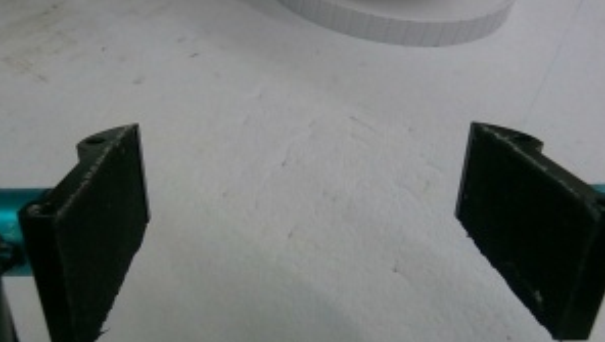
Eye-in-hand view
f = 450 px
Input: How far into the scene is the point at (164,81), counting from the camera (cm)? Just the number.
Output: 20.1
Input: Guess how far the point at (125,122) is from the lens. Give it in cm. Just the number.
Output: 18.1
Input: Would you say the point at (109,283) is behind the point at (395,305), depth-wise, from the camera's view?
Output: no
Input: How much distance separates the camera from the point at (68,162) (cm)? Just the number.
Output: 16.3
